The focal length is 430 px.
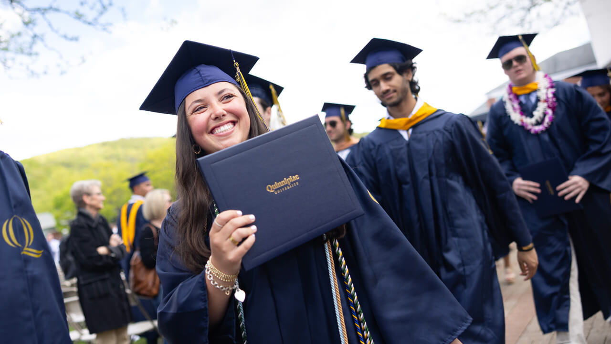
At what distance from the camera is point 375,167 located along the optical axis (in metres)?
3.19

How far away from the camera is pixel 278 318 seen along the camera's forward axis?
149 cm

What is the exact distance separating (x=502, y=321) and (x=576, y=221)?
1.54 metres

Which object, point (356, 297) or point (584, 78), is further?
point (584, 78)

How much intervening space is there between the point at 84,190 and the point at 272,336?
449 centimetres

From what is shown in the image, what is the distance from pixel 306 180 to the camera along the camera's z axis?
1337mm

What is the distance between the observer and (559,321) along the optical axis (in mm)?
3479

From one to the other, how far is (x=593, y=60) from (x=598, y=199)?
2349 centimetres

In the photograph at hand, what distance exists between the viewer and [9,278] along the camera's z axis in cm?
143

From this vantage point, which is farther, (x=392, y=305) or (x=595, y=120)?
(x=595, y=120)

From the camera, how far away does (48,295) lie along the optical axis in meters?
1.52

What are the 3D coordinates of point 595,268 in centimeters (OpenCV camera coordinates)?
(242, 81, 360)

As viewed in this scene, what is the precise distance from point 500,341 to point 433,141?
4.33 feet

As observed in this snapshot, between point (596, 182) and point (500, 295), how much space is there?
5.10 feet

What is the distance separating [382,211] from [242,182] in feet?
1.90

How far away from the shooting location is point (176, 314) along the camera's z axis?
53.8 inches

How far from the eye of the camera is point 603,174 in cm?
359

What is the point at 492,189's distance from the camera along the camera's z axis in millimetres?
2920

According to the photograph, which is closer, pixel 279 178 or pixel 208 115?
pixel 279 178

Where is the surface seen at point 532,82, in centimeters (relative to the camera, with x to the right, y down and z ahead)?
(211, -83, 401)

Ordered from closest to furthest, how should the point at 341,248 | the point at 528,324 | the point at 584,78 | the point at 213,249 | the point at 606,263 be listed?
the point at 213,249 < the point at 341,248 < the point at 606,263 < the point at 528,324 < the point at 584,78

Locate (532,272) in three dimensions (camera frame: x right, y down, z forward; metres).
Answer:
(1.54, 0.68, 2.94)

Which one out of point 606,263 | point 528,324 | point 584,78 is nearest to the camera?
point 606,263
